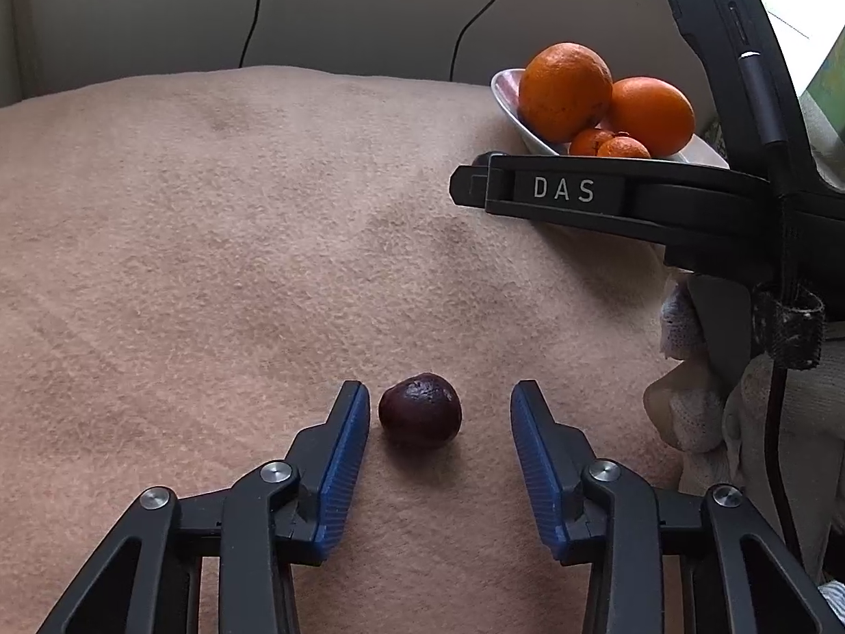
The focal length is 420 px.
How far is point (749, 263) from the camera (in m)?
0.078
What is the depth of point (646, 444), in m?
0.145
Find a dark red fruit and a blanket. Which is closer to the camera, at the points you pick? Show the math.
Dark red fruit: pixel (420, 411), depth ~ 11.5 cm
Blanket: pixel (176, 239), depth ~ 14.5 cm
Depths: 11.5 < 14.5
Closer: dark red fruit
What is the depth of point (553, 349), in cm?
16.8
